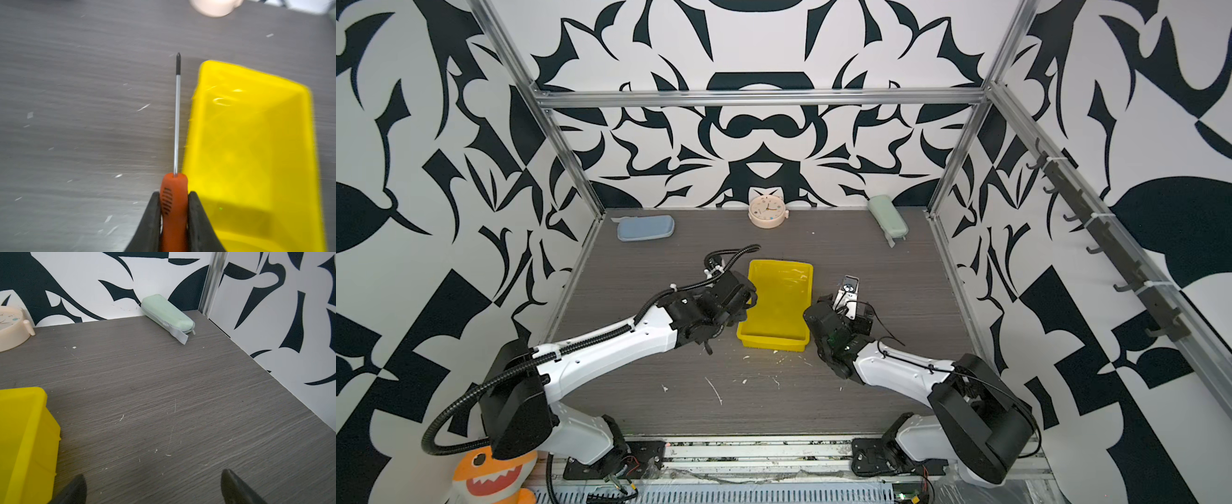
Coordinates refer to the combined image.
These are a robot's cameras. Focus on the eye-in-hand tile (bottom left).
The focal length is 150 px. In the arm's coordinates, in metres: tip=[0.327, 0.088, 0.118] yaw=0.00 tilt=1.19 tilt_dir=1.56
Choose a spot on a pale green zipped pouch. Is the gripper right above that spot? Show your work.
Pale green zipped pouch: at (168, 314)
Where the gripper would land: (155, 502)
Offset right in the picture ≈ 0.036 m
Offset up in the picture ≈ 0.372 m
Picture right, in the arm's axes = (cos(yaw), sin(yaw)) = (cos(0.00), sin(0.00)) = (1.000, 0.000)
Picture up, in the arm's axes = (-sin(yaw), cos(yaw)) = (0.000, 1.000)
Move = offset right * picture right + offset up * picture up = 0.036 * (1.000, 0.000) + 0.372 * (0.000, 1.000) = (0.036, 0.372) m
Target = tip + move = (0.327, 0.088) + (0.036, 0.372) = (0.363, 0.460) m
Length of the move = sqrt(0.036^2 + 0.372^2) = 0.374 m
Lined up (within 0.02 m)? 0.374 >= 0.02, so no
